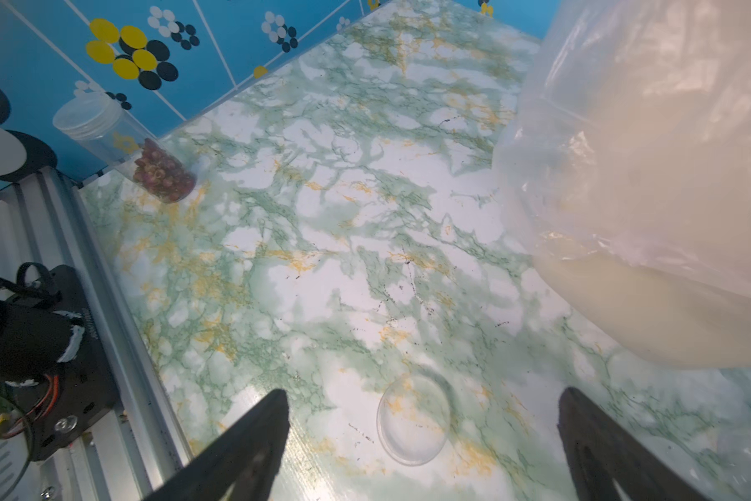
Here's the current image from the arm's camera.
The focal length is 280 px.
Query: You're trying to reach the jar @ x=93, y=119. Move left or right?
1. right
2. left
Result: 2.
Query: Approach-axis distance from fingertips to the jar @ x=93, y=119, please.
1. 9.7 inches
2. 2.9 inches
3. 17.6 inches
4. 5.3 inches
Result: 1.
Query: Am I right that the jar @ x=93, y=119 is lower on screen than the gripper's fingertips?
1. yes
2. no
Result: 2.
